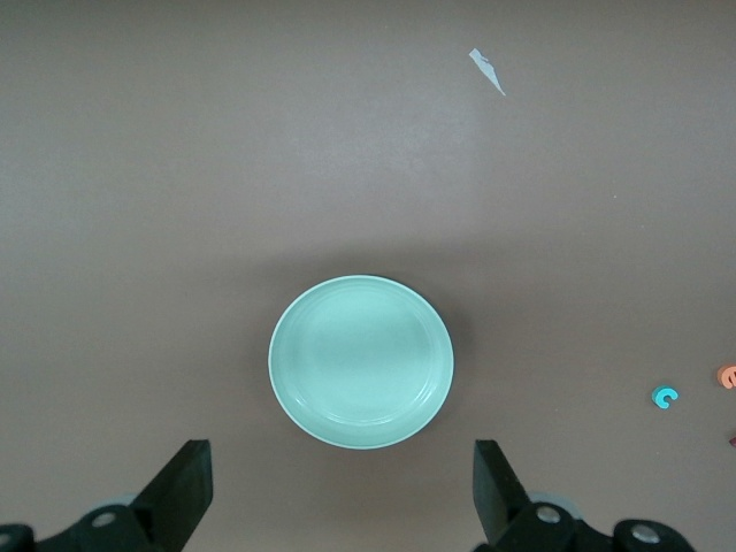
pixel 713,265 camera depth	47.3cm.
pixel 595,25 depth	42.9cm.
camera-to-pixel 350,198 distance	46.5cm.
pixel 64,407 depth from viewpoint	51.4cm.
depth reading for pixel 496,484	12.0cm.
